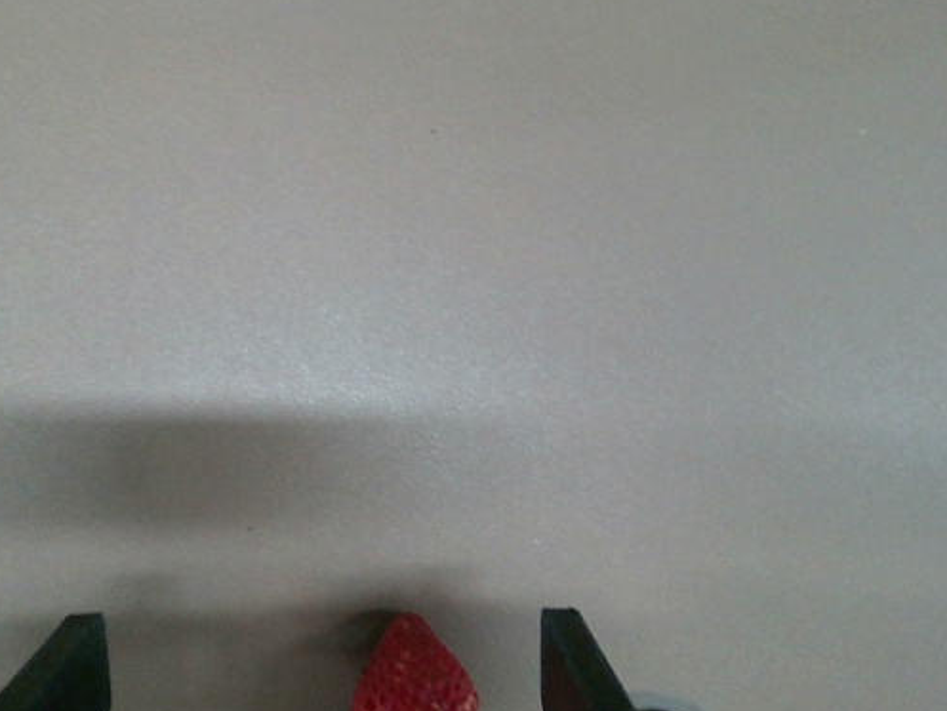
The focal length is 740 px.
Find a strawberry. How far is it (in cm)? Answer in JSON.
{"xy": [414, 702], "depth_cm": 17.5}
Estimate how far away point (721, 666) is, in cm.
21.0
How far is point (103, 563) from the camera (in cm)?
19.5
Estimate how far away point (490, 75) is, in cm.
22.2
